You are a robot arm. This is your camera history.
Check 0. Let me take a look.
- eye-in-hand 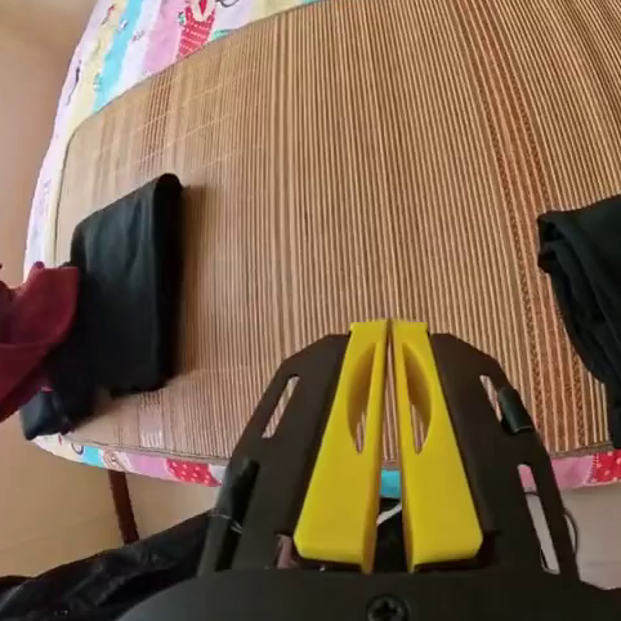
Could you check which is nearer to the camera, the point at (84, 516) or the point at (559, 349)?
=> Looks like the point at (559, 349).
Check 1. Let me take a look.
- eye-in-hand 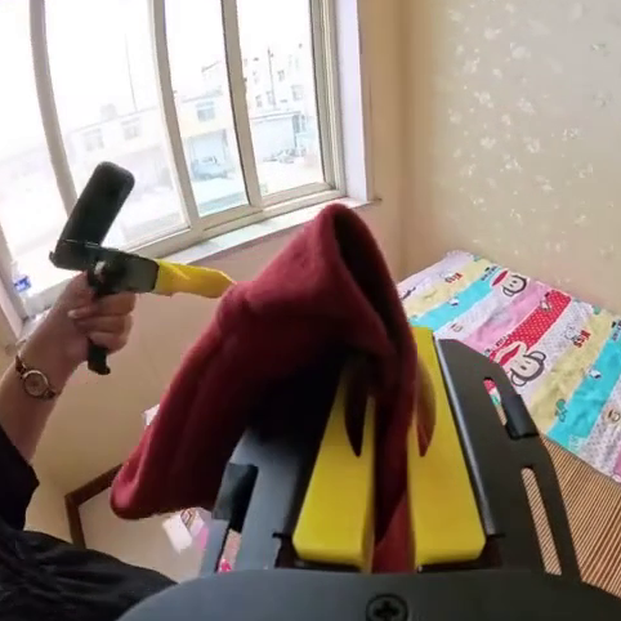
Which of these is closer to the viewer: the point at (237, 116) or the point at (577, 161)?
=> The point at (577, 161) is closest.
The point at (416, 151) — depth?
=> Roughly 1735 millimetres.
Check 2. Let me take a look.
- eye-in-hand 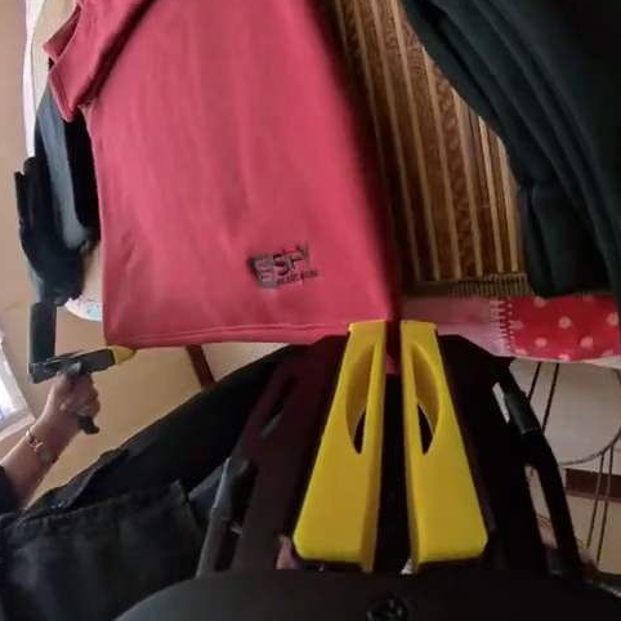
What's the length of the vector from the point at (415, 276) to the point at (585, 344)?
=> They're about 112 millimetres apart.
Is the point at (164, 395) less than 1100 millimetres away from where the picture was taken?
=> Nope
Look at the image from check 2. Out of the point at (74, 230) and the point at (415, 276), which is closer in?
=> The point at (415, 276) is the nearer one.
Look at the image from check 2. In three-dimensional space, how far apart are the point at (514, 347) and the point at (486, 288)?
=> Somewhere around 42 millimetres.
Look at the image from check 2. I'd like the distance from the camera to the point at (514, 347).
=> 194 millimetres or so.
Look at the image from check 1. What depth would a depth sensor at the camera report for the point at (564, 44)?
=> I'd estimate 925 millimetres.
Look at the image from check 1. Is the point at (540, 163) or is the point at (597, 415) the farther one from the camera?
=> The point at (540, 163), by depth.
